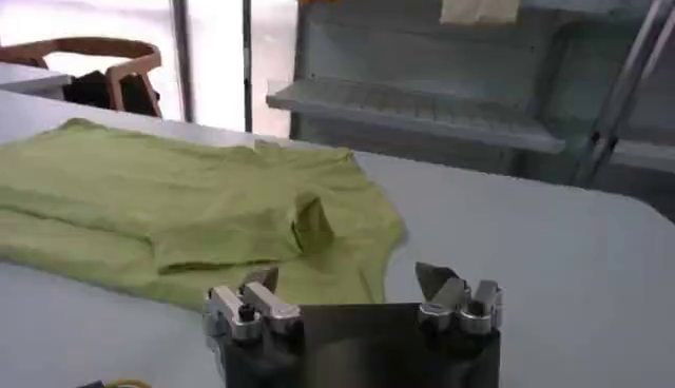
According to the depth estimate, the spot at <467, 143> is 137 centimeters from the camera.
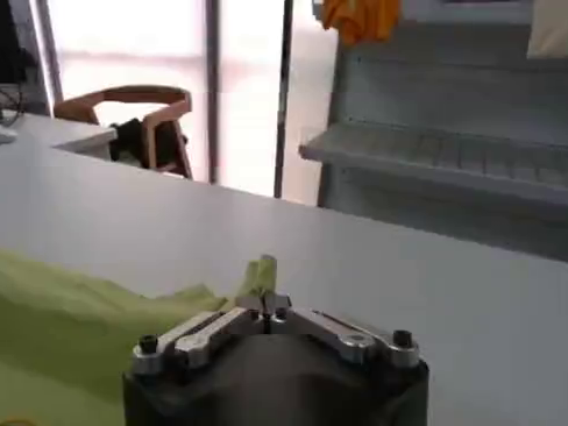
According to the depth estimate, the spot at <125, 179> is 64 centimeters from the camera.
